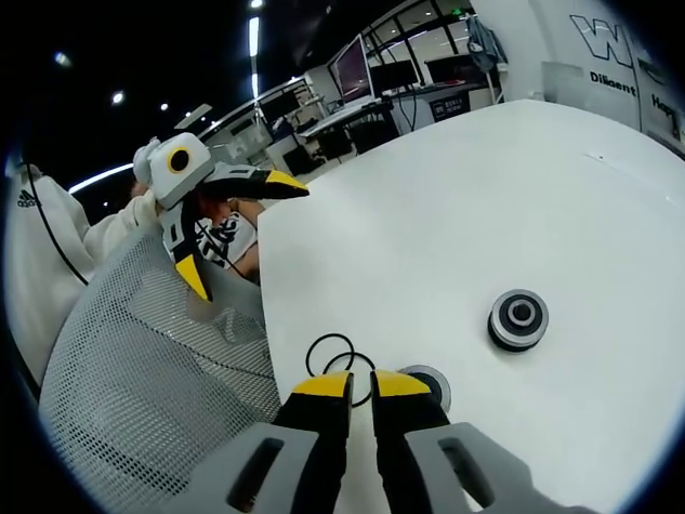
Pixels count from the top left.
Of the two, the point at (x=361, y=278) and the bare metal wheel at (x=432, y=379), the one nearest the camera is the bare metal wheel at (x=432, y=379).
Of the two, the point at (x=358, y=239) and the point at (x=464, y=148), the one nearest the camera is the point at (x=358, y=239).
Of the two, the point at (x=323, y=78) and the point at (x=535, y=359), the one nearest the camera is the point at (x=535, y=359).
